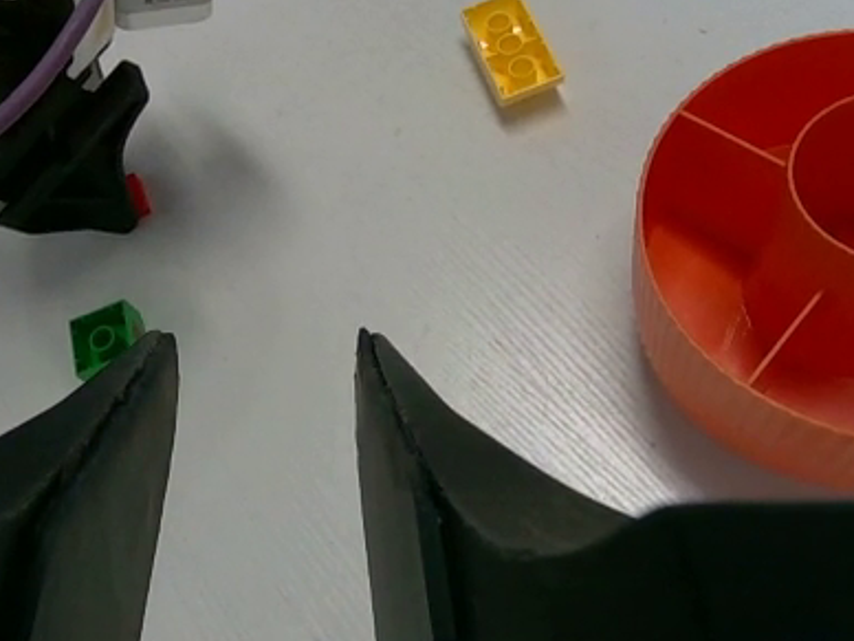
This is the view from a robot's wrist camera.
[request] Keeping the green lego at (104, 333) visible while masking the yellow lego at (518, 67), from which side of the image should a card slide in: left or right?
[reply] Right.
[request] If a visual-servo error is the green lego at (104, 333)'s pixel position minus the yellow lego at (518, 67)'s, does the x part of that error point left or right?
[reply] Left.
